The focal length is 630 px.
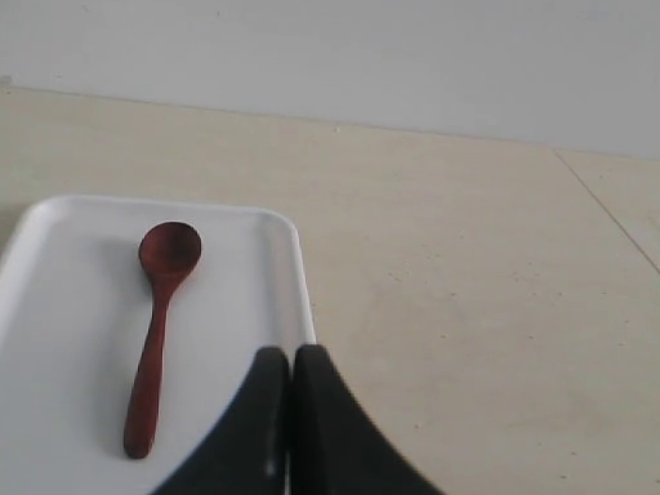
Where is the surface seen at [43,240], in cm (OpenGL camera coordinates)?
(-19.9, 0.5, -43.3)

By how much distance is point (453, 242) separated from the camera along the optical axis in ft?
1.73

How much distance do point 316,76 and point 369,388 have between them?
1.220 feet

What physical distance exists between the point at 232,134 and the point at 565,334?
1.158 ft

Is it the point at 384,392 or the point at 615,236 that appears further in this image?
the point at 615,236

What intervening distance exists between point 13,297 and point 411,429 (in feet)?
0.82

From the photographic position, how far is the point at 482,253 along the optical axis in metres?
0.52

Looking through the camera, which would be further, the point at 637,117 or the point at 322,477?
the point at 637,117

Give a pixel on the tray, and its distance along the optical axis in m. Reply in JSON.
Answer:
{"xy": [41, 365], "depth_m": 0.346}

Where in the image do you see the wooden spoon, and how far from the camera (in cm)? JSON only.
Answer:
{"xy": [155, 339], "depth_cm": 36.9}

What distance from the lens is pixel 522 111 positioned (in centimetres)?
68.9

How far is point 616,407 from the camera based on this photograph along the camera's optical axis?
0.40 m

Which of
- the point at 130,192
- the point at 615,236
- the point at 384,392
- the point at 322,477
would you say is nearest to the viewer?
the point at 322,477

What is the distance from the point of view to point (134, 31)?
1.961 feet

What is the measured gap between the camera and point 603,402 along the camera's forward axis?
40.4 cm

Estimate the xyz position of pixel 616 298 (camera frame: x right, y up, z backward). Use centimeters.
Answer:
(21.7, -3.8, -50.1)

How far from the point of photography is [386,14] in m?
0.61

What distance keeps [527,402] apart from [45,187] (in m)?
0.38

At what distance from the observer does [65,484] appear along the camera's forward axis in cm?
29.3
